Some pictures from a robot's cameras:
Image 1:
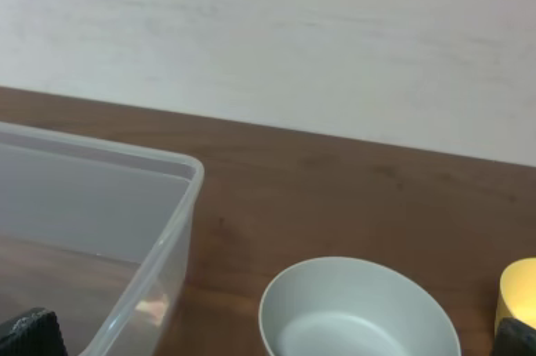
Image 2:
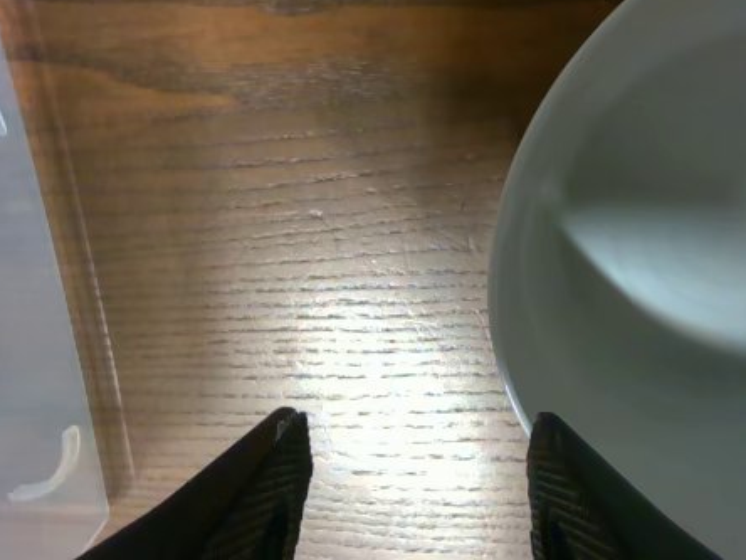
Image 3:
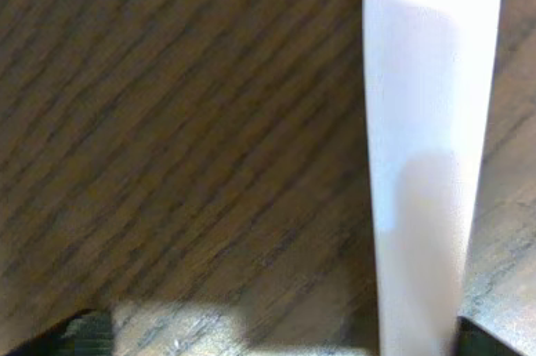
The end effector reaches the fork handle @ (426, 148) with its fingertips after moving 3 cm to the right, 4 cm up and 1 cm forward.
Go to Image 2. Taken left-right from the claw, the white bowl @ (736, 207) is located 8 cm to the right.
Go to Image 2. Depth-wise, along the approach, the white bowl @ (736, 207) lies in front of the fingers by 5 cm.
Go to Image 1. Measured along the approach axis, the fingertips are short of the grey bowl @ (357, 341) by 17 cm.
